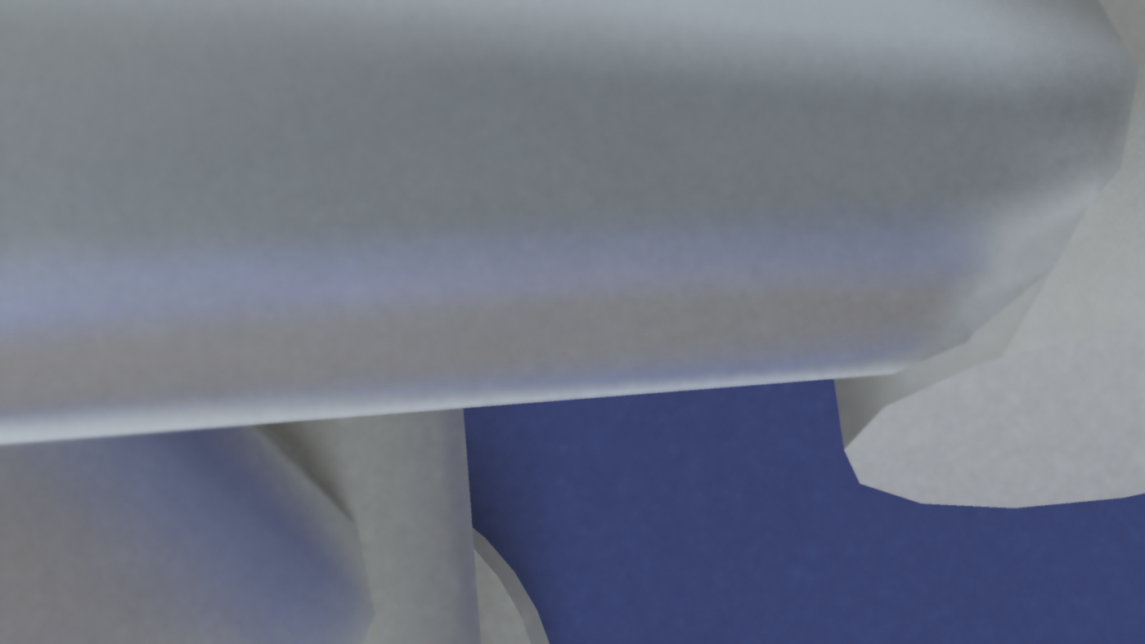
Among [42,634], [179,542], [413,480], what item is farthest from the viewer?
[413,480]

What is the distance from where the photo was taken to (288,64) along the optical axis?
0.220 m

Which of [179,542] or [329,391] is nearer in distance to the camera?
[329,391]

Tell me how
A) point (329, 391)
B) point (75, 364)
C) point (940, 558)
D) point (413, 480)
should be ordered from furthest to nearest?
point (940, 558)
point (413, 480)
point (329, 391)
point (75, 364)

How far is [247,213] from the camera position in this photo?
0.218 metres

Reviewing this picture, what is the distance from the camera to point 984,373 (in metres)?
0.320

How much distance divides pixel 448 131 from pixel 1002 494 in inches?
7.06

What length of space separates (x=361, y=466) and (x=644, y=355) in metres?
0.119

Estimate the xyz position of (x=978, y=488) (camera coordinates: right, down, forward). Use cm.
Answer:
(7.0, 2.9, 37.5)

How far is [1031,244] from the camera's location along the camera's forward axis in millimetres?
309

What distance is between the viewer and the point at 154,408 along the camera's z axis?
232 mm

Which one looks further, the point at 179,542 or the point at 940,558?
the point at 940,558

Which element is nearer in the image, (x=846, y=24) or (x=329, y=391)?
(x=329, y=391)

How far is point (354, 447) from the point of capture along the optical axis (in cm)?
38.1

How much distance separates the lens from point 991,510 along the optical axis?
51.2 centimetres

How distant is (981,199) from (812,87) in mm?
38

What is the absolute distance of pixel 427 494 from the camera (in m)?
0.391

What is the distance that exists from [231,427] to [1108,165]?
134 millimetres

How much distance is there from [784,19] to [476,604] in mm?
166

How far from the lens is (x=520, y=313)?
0.822 ft

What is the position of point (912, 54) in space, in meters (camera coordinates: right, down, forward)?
(0.045, -0.036, 0.287)

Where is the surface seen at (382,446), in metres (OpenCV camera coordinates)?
(-0.034, 0.022, 0.386)

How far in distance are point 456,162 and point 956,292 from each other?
0.322ft
